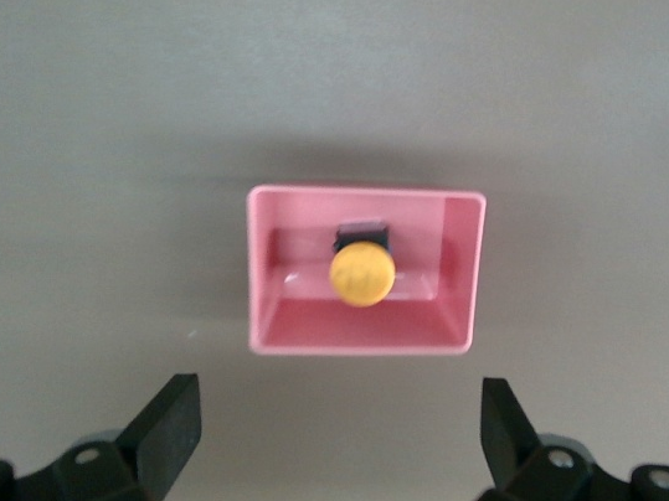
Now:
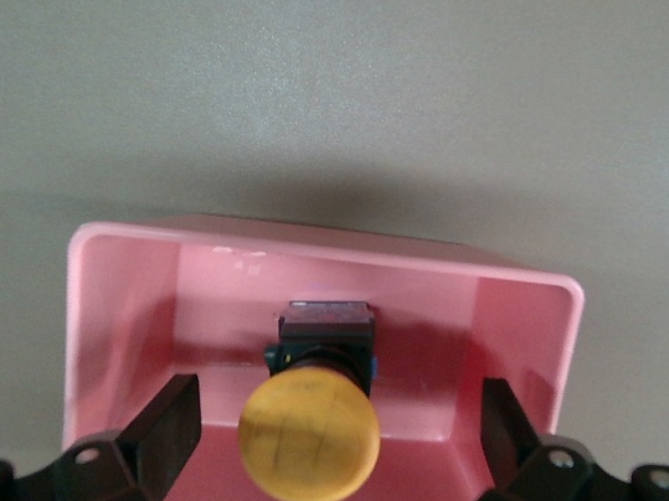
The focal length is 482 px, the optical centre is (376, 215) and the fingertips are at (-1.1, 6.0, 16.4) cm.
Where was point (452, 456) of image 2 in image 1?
[438, 306]
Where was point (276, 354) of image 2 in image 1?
[339, 243]
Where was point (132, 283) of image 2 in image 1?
[265, 218]
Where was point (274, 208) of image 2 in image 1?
[327, 172]
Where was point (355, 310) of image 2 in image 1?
[376, 225]
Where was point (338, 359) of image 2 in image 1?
[371, 240]
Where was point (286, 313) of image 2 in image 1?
[339, 229]
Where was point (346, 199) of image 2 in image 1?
[366, 163]
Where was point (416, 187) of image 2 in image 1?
[404, 153]
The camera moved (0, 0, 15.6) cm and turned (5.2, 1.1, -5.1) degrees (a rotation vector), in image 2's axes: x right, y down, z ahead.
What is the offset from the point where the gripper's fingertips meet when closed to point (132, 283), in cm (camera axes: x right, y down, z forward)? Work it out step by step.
Match in image 1: (265, 218)
Lens distortion: small
Corrected for the turn = (265, 218) rotated by (-5.2, -1.1, 5.1) degrees = (253, 252)
Disparity in x = 253 - 132 = 121 px
Pixels from centre = 253 - 376 = -123 px
Depth = (focal length · move right - pixels from centre · move ahead) / disparity = (482 · 0 - (-123) · 15.6) / 121 = (0 - (-1918.8)) / 121 = 1918.8 / 121 = 15.9 cm
Right of the camera = (x - centre x) · depth / focal length = (132 - 376) · 15.9 / 482 = -8.0 cm
Down from the camera = (y - centre y) · depth / focal length = (283 - 215) · 15.9 / 482 = 2.2 cm
From the fingertips = (right, down, depth) - fingertips = (-8.0, 2.2, 15.9) - (-1.1, 6.0, 16.4) = (-6.9, -3.8, -0.5) cm
Is that point where the fingertips would close? no
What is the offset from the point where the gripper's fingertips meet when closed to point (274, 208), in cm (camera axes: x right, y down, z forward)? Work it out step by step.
Match in image 1: (327, 172)
Lens distortion: small
Corrected for the turn = (327, 172) rotated by (-5.2, -1.1, 5.1) degrees = (320, 211)
Disparity in x = 320 - 274 = 46 px
Pixels from centre = 320 - 376 = -56 px
Depth = (focal length · move right - pixels from centre · move ahead) / disparity = (482 · 0 - (-56) · 15.6) / 46 = (0 - (-873.6)) / 46 = 873.6 / 46 = 19.0 cm
Right of the camera = (x - centre x) · depth / focal length = (274 - 376) · 19.0 / 482 = -4.0 cm
Down from the camera = (y - centre y) · depth / focal length = (208 - 215) · 19.0 / 482 = -0.3 cm
From the fingertips = (right, down, depth) - fingertips = (-4.0, -0.3, 19.0) - (-1.1, 6.0, 16.4) = (-2.9, -6.3, 2.6) cm
Is that point where the fingertips would close? no
